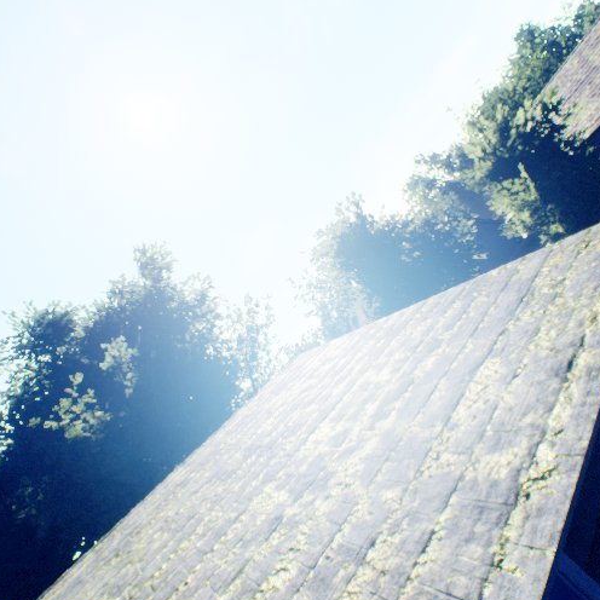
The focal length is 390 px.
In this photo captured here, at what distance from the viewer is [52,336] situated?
4213 centimetres

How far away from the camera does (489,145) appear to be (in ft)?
34.4

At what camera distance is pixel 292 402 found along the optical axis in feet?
20.8

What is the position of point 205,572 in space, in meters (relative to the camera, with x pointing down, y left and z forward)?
(2.32, 0.81, 3.38)

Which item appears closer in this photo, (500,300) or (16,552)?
(500,300)

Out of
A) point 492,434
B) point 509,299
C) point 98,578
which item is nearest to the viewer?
point 492,434

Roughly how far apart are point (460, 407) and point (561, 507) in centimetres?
121

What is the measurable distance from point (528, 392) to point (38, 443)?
44.0 metres

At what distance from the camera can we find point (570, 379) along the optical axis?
7.78 ft

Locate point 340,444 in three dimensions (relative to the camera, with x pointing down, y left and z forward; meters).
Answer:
(1.38, -0.39, 3.75)

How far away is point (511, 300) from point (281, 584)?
127 inches

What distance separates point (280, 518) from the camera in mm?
3314

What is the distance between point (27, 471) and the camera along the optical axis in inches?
1306

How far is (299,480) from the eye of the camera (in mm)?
3677

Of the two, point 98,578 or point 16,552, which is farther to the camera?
point 16,552

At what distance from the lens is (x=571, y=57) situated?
1015 inches

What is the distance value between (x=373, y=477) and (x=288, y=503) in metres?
0.95

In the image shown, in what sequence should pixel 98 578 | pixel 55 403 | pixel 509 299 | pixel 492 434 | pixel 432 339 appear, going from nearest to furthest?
pixel 492 434, pixel 509 299, pixel 432 339, pixel 98 578, pixel 55 403

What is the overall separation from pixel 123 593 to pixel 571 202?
35.8 ft

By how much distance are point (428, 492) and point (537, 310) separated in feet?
6.50

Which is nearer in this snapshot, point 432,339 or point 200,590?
point 200,590

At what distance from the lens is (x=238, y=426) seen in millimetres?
7466

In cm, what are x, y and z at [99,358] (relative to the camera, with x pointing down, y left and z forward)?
(664, 2281, 4425)
